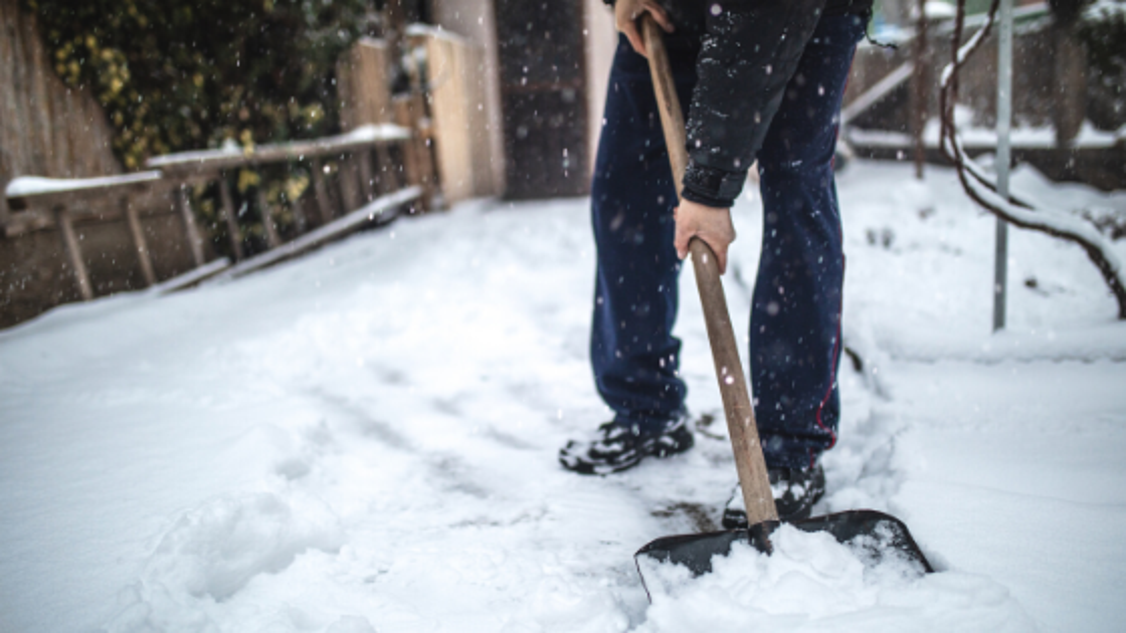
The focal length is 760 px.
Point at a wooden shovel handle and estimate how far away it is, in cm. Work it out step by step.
Location: (710, 298)
Edges: (646, 13), (763, 519)
Apparent size = √((763 − 646)² + (519 − 13)²) = 519 px
Physical size ≈ 81.5 cm
Distance from the camera = focal length × physical size ÷ apparent size = 760 × 81.5 ÷ 519 = 119.3 cm
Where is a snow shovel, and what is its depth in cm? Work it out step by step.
Location: (740, 408)
Edges: (644, 19), (769, 553)
Apparent size = √((769 − 644)² + (553 − 19)²) = 548 px
Physical size ≈ 82.7 cm
Distance from the camera = focal length × physical size ÷ apparent size = 760 × 82.7 ÷ 548 = 114.7 cm
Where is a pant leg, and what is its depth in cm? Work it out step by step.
Location: (803, 258)
Edges: (791, 467), (827, 17)
Apparent size = √((827 − 791)² + (467 − 17)²) = 451 px
Physical size ≈ 77.8 cm
Distance from the camera = focal length × physical size ÷ apparent size = 760 × 77.8 ÷ 451 = 131.1 cm
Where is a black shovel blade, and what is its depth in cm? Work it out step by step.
Location: (759, 535)
Edges: (634, 555), (907, 531)
Apparent size = √((907 − 634)² + (555 − 531)²) = 274 px
Physical size ≈ 40.1 cm
Distance from the camera = focal length × physical size ÷ apparent size = 760 × 40.1 ÷ 274 = 111.2 cm
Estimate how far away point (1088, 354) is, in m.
1.60
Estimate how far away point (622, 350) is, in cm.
152.8
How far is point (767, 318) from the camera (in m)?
1.34
